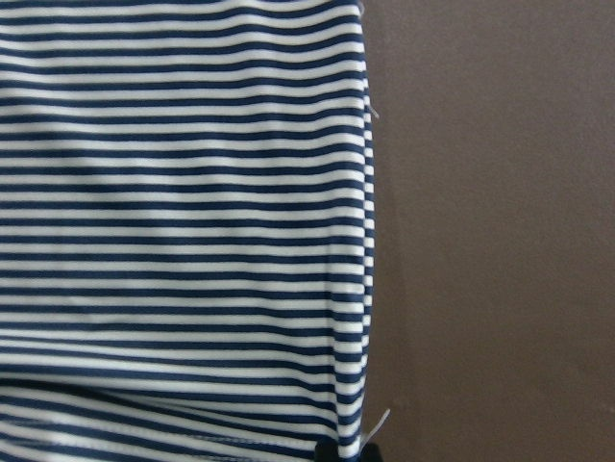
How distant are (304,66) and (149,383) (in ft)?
0.405

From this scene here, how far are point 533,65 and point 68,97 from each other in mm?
171

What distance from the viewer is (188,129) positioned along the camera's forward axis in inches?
6.36

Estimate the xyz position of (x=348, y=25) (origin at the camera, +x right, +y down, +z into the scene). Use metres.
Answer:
(0.014, -0.073, 0.159)

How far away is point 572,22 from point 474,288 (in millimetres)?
104

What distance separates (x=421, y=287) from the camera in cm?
15.9

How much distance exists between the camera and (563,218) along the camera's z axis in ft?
0.525

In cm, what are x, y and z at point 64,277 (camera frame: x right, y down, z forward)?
(-8.7, 1.7, 15.9)

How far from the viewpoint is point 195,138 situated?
0.528 ft

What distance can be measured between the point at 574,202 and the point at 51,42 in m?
0.201

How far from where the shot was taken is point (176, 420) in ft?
0.490

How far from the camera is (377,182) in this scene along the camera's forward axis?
161 millimetres

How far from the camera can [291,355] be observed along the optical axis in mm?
150

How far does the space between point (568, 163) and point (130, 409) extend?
0.177m

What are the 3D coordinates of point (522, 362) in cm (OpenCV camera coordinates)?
(7.6, 4.7, 15.8)

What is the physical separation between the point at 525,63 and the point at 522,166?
0.038 metres

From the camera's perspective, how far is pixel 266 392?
0.149m

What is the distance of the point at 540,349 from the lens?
0.158 metres
